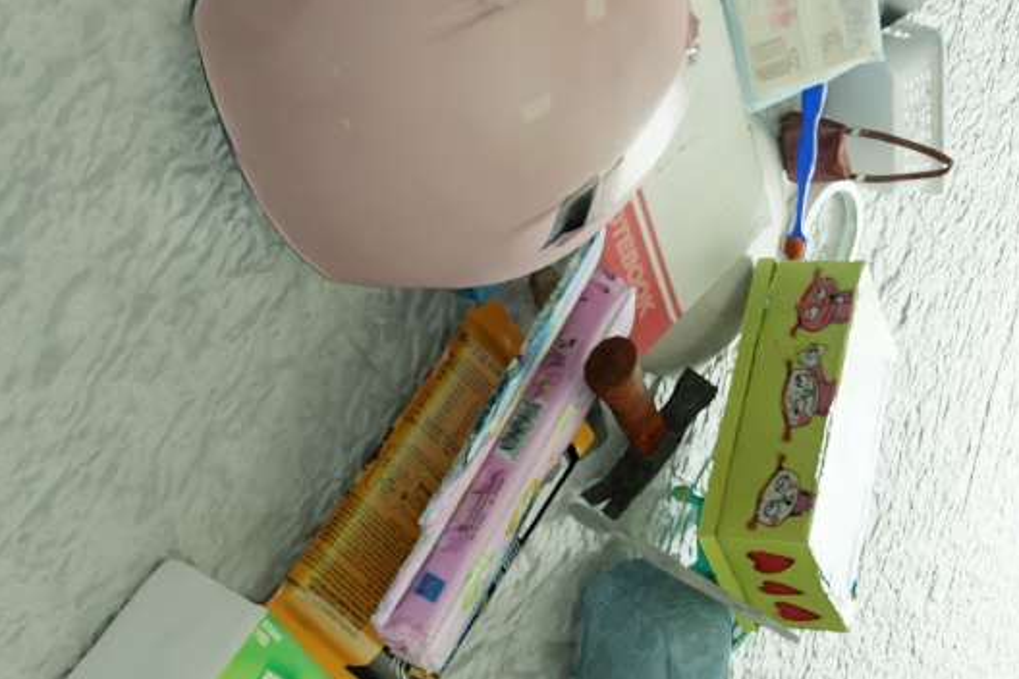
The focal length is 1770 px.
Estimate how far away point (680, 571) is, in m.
1.078
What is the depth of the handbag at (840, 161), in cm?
122.1
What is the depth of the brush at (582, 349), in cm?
107.9
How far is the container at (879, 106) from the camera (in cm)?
127.2
